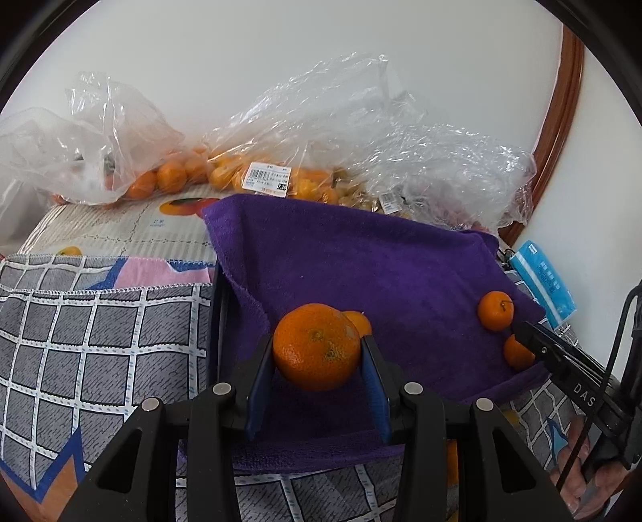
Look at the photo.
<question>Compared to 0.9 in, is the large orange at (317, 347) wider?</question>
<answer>yes</answer>
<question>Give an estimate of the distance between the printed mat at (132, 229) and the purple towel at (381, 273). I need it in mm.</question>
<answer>248 mm</answer>
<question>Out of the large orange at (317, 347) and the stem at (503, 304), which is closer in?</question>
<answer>the large orange</answer>
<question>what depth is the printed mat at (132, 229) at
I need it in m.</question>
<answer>0.187 m</answer>
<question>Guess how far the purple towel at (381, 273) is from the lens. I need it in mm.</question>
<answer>229 mm</answer>
